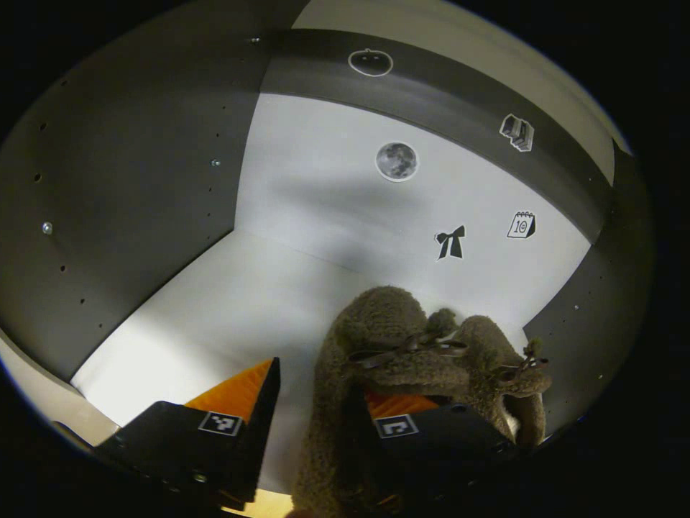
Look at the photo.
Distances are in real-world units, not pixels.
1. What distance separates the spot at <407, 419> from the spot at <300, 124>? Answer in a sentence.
The distance is about 255 mm.
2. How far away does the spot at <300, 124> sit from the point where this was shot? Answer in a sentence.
The depth is 182 mm.
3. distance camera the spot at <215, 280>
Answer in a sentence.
The spot at <215, 280> sits about 203 mm away.
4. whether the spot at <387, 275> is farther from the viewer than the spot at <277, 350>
Yes.
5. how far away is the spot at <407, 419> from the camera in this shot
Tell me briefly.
About 66 mm from the camera.
